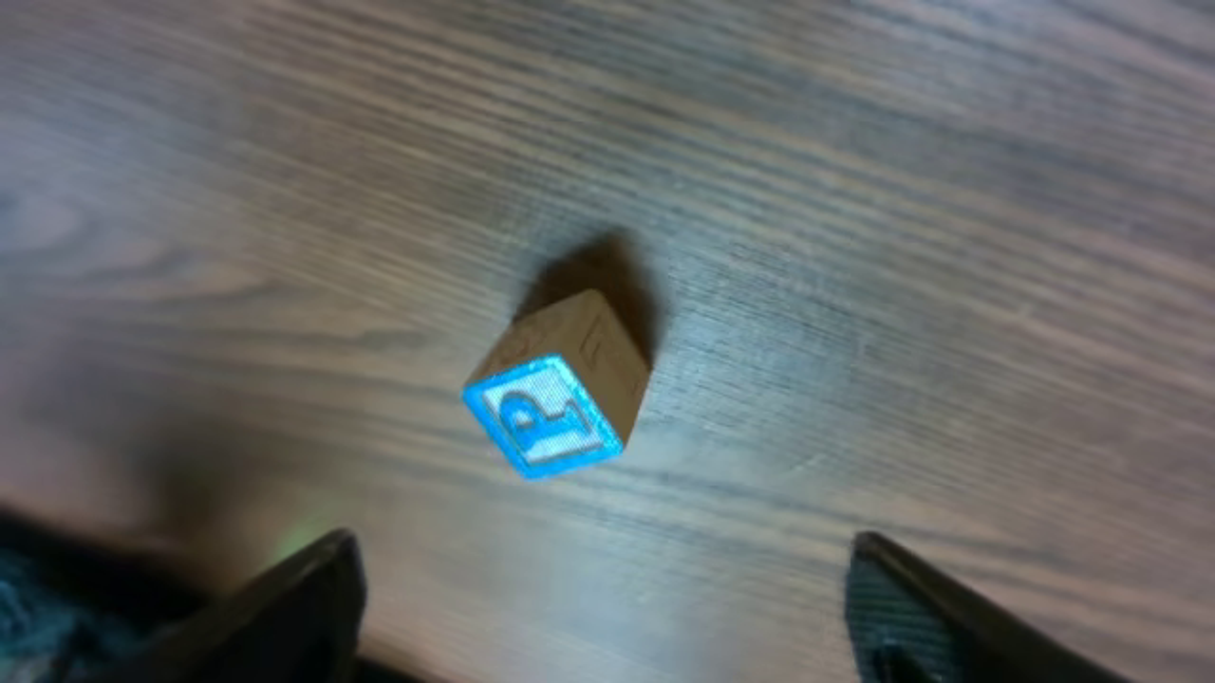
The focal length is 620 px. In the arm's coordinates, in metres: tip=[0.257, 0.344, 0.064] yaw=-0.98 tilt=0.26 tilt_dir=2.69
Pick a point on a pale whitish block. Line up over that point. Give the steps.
Pale whitish block: pixel (555, 389)
Where the gripper would land: (667, 332)
Gap right in the picture ≈ -0.020 m
Gap up in the picture ≈ 0.000 m
Picture right, in the arm's axes = (cos(yaw), sin(yaw)) = (cos(-0.98), sin(-0.98)) = (0.557, -0.830)
Picture up, in the arm's axes = (-sin(yaw), cos(yaw)) = (0.830, 0.557)
Move = gap right × picture right + gap up × picture up = -0.020 × (0.557, -0.830) + 0.000 × (0.830, 0.557) = (-0.011, 0.017) m
Target = tip + move = (0.257, 0.344) + (-0.011, 0.017) = (0.246, 0.361) m
Length of the move = √((-0.011)² + 0.017²) = 0.02025 m
Lined up before the move (within 0.02 m)? 0.02025 ≥ 0.02, so no
